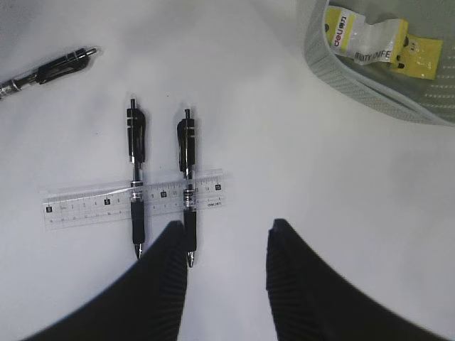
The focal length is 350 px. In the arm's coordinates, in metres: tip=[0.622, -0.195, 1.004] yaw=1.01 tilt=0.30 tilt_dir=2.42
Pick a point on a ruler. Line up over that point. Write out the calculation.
Ruler: at (65, 209)
Spot straight below the gripper: (210, 153)
Gap right in the picture ≈ -0.131 m
Gap up in the picture ≈ -0.048 m
Picture right, in the arm's axes = (cos(yaw), sin(yaw)) = (cos(1.01), sin(1.01)) = (0.532, 0.847)
Picture up, in the arm's axes = (-sin(yaw), cos(yaw)) = (-0.847, 0.532)
Move = gap right × picture right + gap up × picture up = -0.131 × (0.532, 0.847) + (-0.048) × (-0.847, 0.532) = (-0.029, -0.136) m
Target = tip + move = (0.622, -0.195) + (-0.029, -0.136) = (0.593, -0.331) m
Length of the move = √((-0.029)² + (-0.136)²) = 0.139 m
Already lined up (within 0.02 m)? 0.139 ≥ 0.02, so no
